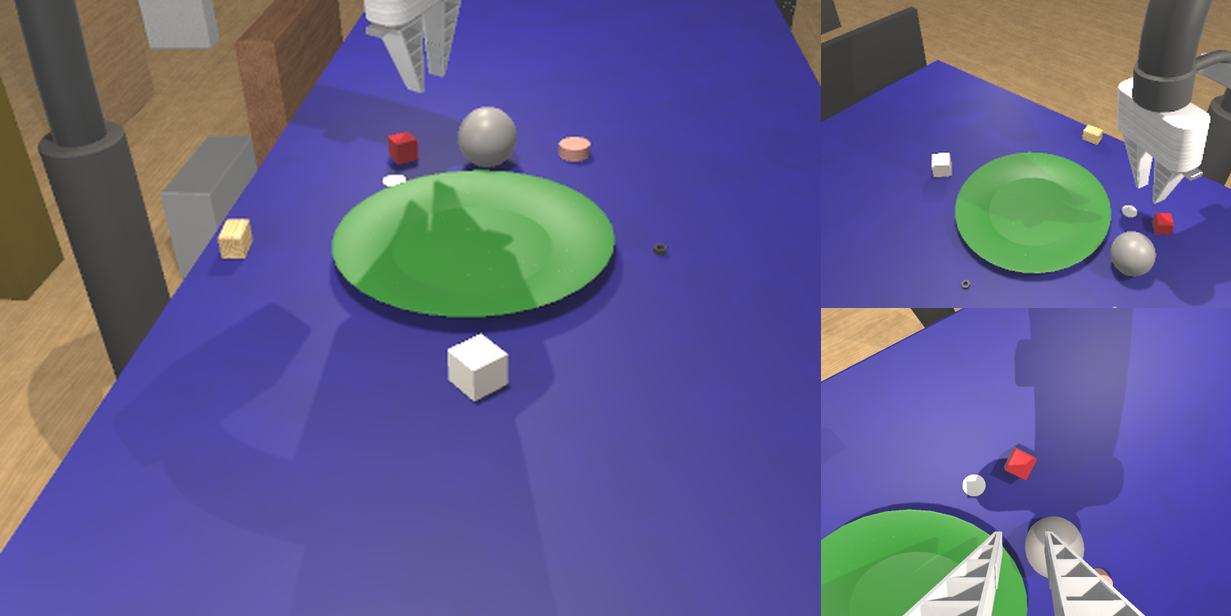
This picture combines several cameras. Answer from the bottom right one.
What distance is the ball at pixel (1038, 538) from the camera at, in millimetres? 202mm
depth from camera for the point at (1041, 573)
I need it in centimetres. 20.3cm
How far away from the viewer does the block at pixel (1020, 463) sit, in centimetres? 20.8cm
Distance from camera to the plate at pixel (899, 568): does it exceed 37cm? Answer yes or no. No
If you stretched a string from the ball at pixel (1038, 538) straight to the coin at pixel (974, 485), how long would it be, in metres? 0.081m
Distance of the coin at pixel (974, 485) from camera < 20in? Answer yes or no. Yes
